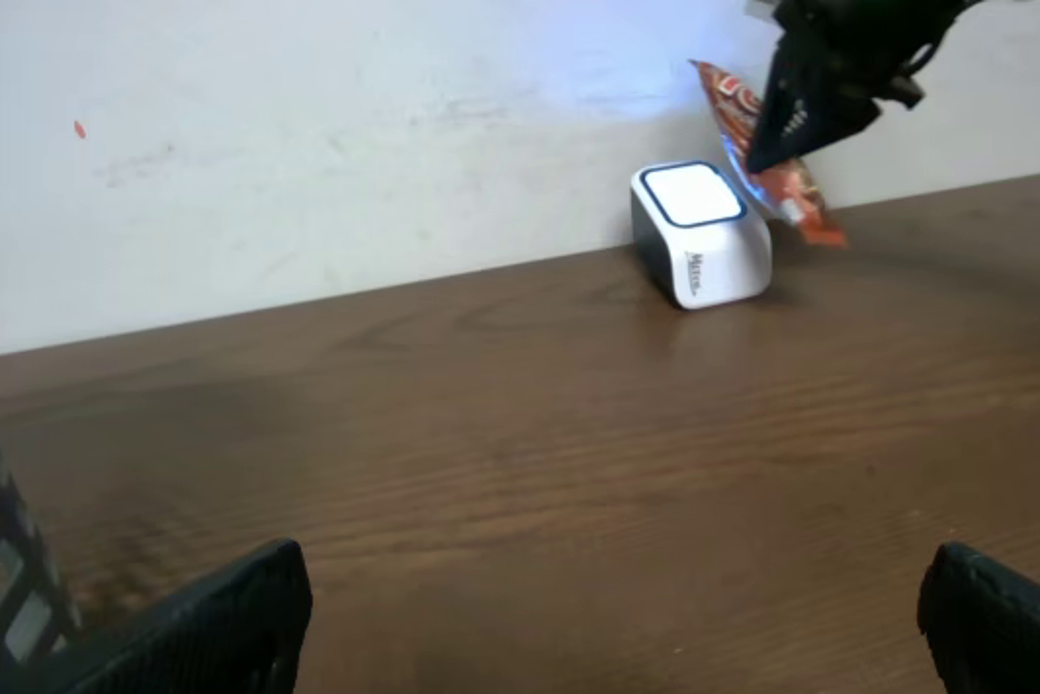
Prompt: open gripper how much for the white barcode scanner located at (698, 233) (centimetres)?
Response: 10.5

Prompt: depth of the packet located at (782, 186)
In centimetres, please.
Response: 44.6

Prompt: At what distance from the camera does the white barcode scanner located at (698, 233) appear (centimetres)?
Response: 49.5

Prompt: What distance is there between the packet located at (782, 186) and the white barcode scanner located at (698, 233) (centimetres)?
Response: 7.6

